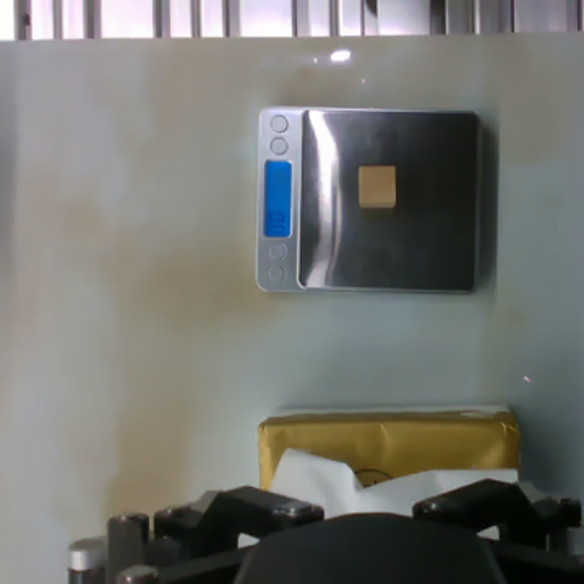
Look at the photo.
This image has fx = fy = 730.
Q1. What would you say the width of the scale is? Reply in plain English.
A1. I'd put it at 12.3 centimetres.

Q2. In this picture, how far from the camera is the scale? Reply in plain English.
A2. Looks like 39.1 centimetres.

